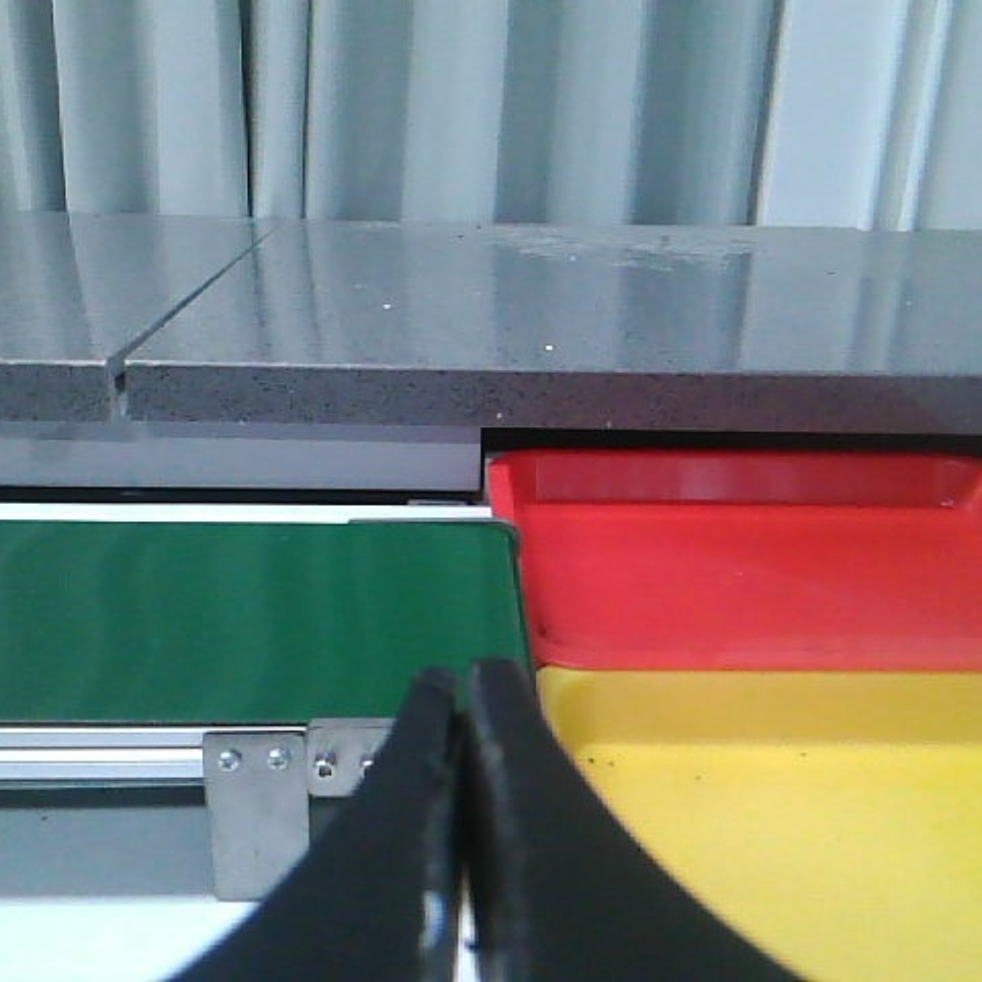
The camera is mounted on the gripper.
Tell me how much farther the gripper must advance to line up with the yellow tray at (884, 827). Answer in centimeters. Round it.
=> About 21 centimeters.
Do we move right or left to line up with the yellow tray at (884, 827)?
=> I'm going with right.
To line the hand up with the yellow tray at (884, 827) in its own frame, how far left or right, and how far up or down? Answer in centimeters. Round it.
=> Move the gripper 15 centimeters to the right and 19 centimeters down.
